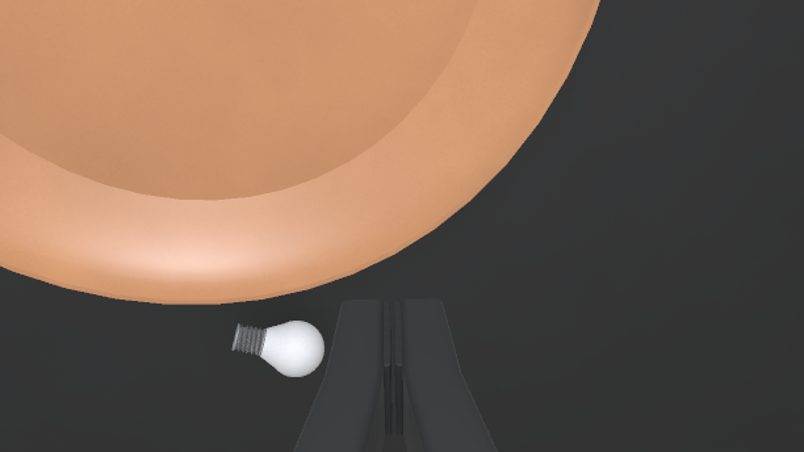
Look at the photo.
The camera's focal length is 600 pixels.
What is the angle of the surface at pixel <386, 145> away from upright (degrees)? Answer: Around 61°.
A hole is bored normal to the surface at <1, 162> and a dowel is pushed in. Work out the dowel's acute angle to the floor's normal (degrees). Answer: Around 31°.
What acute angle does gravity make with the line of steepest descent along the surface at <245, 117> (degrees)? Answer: Around 90°.
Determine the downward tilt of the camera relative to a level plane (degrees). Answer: Around 62°.
